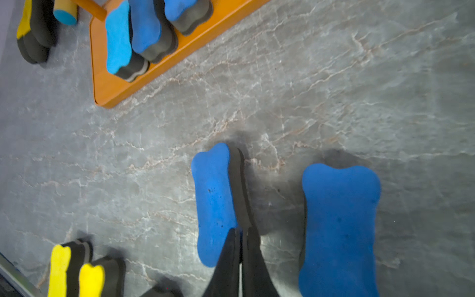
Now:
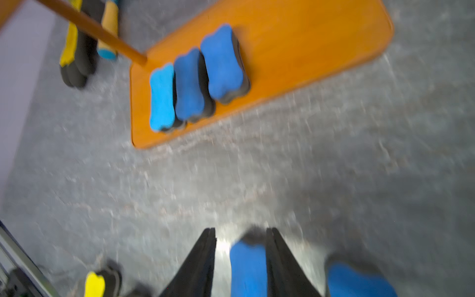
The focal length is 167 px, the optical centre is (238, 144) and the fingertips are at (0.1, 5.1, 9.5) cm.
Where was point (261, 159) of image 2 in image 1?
[229, 86]
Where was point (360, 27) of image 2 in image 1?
out of view
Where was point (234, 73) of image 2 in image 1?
out of view
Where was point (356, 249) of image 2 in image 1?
[333, 153]
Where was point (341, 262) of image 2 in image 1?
[317, 164]
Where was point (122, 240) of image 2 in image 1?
[91, 209]
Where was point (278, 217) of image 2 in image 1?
[250, 142]
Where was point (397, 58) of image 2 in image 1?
out of view
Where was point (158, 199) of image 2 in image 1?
[126, 156]
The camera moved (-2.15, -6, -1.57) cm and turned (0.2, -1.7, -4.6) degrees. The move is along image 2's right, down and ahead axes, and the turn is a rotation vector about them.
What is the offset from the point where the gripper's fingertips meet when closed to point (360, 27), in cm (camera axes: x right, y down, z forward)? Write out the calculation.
Match in image 1: out of view, so can't triangulate
Depth by eye ~ 13.9 cm
Right of the camera ~ 10.2 cm
Down from the camera ~ -9.1 cm
From the fingertips = (right, down, depth) - fingertips = (10.2, -9.1, 13.9) - (0.1, 5.1, 9.5) = (10.1, -14.2, 4.4) cm
Between the fingers? no
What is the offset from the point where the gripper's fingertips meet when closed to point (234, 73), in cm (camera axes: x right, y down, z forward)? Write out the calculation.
Match in image 1: out of view, so can't triangulate
Depth by eye ~ 15.2 cm
Right of the camera ~ -0.3 cm
Down from the camera ~ -6.1 cm
From the fingertips = (right, down, depth) - fingertips = (-0.3, -6.1, 15.2) - (0.1, 5.1, 9.5) = (-0.4, -11.2, 5.7) cm
Between the fingers? no
